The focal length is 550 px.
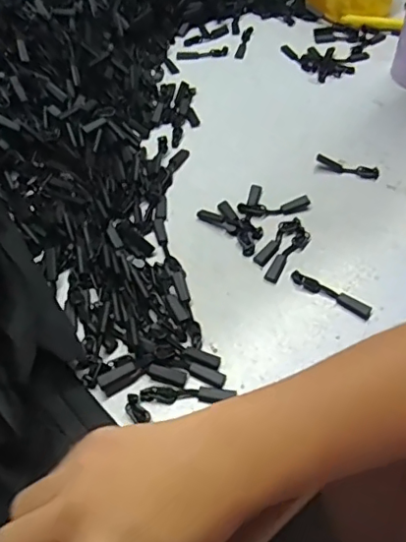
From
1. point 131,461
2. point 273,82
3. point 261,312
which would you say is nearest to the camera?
point 131,461

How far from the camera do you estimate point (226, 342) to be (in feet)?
1.22

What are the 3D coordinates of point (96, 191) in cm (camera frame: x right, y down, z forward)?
(-8.5, -6.4, 43.6)

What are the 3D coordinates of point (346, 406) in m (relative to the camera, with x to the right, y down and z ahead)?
(0.068, 0.063, 0.263)

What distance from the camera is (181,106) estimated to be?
1.669 feet

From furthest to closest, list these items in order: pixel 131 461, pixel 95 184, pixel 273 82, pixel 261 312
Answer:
pixel 273 82, pixel 95 184, pixel 261 312, pixel 131 461

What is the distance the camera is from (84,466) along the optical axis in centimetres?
25.1

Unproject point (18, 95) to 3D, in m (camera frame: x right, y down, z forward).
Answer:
(-0.158, -0.150, 0.460)

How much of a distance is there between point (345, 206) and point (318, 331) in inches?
4.67

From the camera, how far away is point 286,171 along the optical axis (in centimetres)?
46.3

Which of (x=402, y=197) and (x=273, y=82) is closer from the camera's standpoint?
(x=402, y=197)

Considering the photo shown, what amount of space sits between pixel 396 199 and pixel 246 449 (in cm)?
27.4

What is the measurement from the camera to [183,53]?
22.51 inches

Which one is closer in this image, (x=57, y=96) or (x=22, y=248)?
(x=22, y=248)

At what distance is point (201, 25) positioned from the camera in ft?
1.98

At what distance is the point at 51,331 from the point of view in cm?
36.2

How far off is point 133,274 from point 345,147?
0.752 feet

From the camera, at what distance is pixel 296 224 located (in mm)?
423

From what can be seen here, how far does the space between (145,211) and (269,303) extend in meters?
0.13

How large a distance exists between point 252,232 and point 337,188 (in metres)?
0.09

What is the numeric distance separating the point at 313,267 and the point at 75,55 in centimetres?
31.9

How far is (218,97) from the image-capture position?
1.716ft
